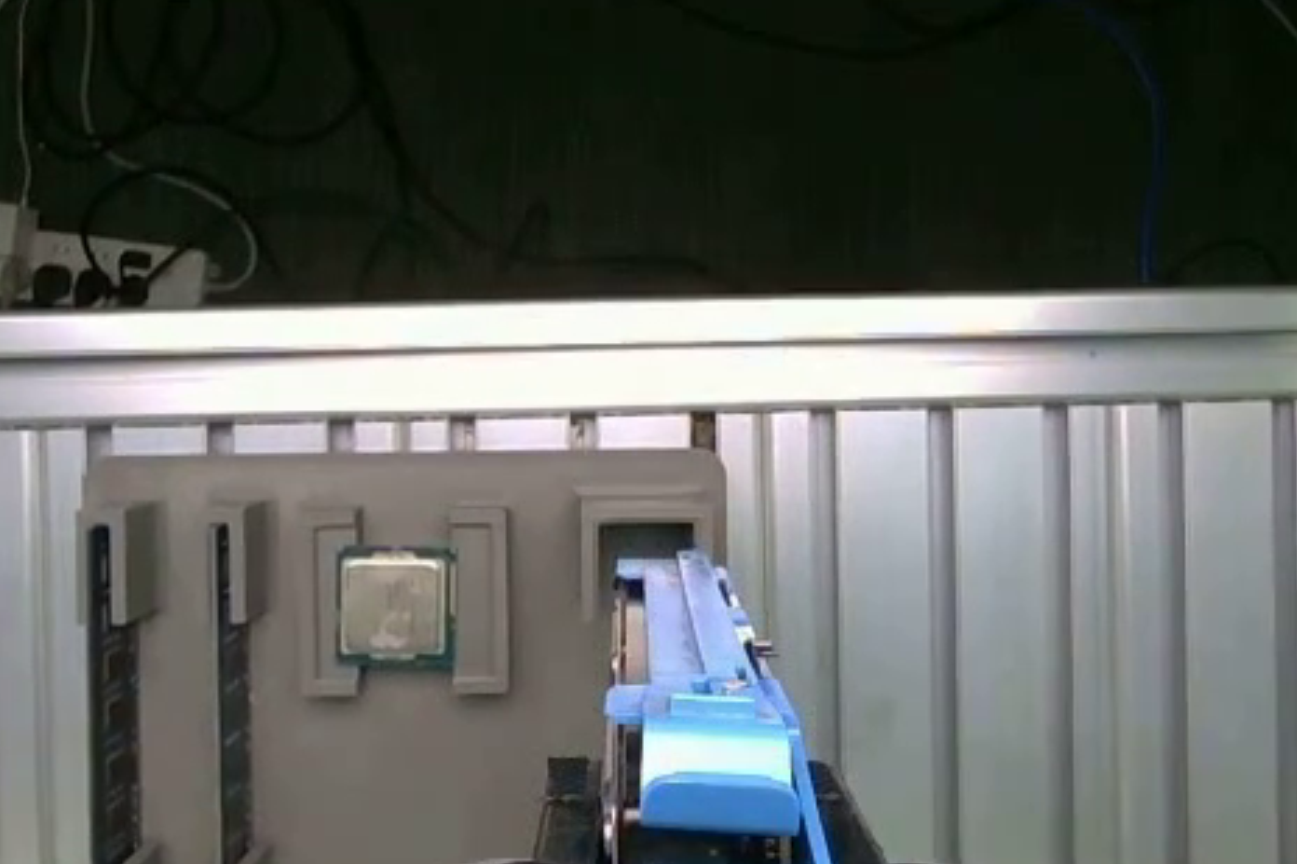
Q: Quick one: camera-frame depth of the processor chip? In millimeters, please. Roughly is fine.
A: 345 millimetres
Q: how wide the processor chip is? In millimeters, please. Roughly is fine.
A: 37 millimetres
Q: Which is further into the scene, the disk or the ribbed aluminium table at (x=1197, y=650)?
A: the ribbed aluminium table
